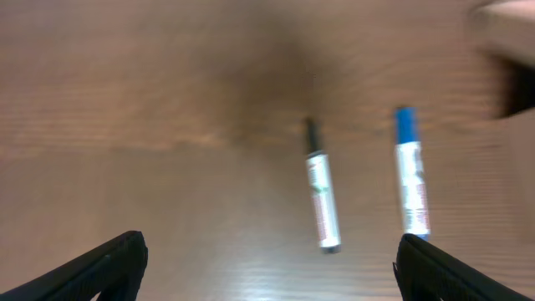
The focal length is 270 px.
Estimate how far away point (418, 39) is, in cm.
31.6
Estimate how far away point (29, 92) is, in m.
0.34
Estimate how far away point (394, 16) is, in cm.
32.3
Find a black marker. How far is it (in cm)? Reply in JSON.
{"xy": [322, 194], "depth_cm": 28.2}
